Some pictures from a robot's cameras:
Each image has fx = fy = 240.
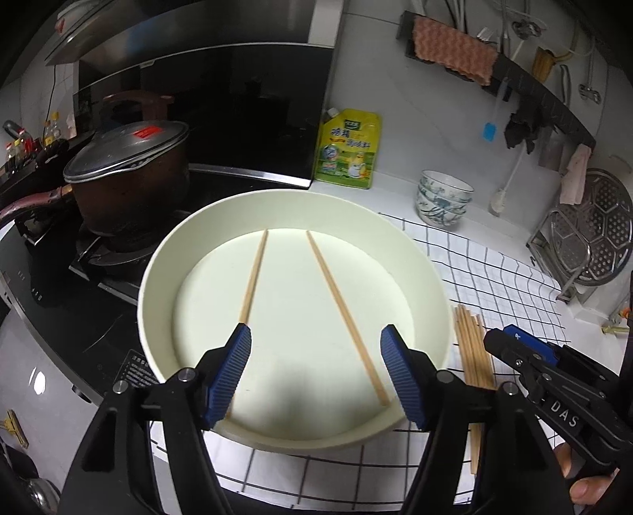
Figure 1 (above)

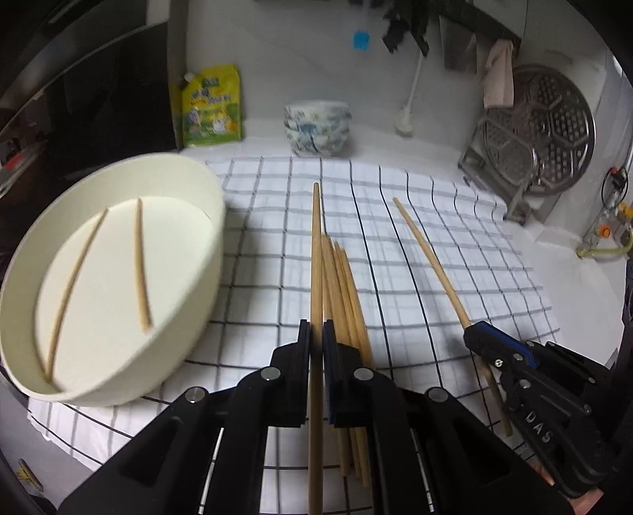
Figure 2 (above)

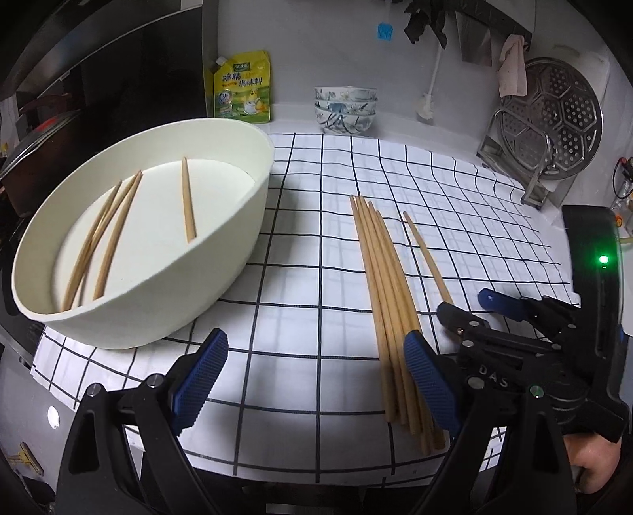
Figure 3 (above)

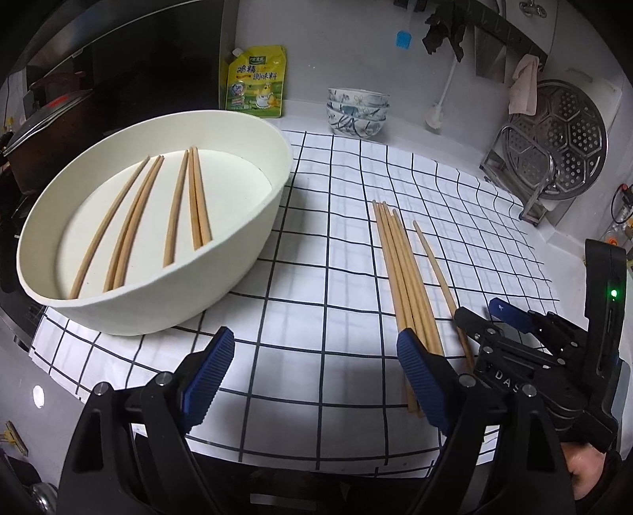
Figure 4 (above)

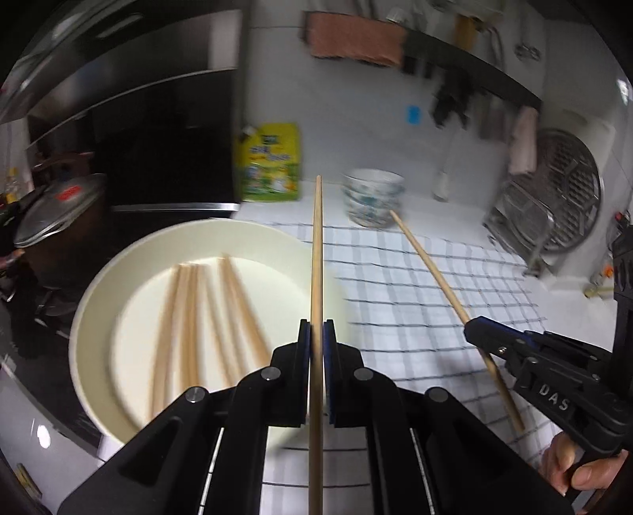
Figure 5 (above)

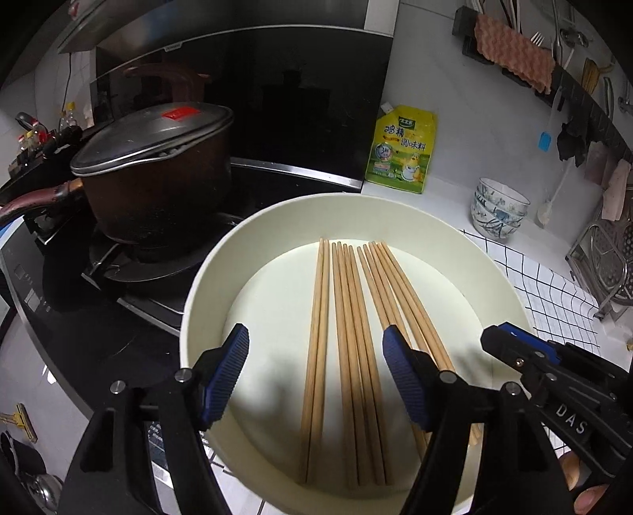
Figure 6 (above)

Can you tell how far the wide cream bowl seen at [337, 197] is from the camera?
~251 mm.
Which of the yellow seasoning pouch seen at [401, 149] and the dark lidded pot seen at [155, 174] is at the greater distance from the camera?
The yellow seasoning pouch.
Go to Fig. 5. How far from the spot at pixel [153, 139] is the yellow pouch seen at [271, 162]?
~281 mm.
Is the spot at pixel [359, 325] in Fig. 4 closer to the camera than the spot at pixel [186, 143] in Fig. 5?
Yes.
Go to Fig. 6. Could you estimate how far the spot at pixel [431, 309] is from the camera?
~231 mm.
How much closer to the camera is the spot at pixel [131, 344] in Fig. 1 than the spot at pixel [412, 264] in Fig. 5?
200 mm.
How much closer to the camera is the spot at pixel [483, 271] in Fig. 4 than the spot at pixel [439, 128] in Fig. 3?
218 mm.
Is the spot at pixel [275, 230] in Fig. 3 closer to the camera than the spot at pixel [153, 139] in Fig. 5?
Yes.
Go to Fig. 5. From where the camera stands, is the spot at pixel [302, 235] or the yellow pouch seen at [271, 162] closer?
The spot at pixel [302, 235].
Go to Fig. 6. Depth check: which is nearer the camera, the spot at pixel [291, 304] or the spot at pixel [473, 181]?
The spot at pixel [291, 304].
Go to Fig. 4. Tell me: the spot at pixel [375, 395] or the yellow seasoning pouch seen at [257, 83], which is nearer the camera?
The spot at pixel [375, 395].
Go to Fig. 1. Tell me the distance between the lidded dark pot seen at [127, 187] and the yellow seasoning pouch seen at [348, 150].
~439 mm.
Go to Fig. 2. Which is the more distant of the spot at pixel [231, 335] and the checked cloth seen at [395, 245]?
The checked cloth seen at [395, 245].
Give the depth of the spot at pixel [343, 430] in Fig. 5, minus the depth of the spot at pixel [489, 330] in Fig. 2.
65 mm.
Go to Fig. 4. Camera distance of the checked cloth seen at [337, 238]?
~247 mm.
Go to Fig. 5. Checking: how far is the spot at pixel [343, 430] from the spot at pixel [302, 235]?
~313 mm.
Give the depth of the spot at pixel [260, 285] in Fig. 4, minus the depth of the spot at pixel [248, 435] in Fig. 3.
83 mm.
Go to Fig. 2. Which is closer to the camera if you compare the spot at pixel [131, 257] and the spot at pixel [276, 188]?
The spot at pixel [131, 257].
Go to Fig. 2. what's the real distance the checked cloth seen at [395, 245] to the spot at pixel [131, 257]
~301 mm.
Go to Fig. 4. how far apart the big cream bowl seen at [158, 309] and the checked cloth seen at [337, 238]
~180 mm.
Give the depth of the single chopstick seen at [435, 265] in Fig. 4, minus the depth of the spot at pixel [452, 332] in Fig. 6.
33 mm.
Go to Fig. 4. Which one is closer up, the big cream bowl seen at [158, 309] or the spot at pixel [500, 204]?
The big cream bowl seen at [158, 309].
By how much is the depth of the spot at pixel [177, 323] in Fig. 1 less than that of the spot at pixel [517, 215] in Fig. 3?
112 mm.
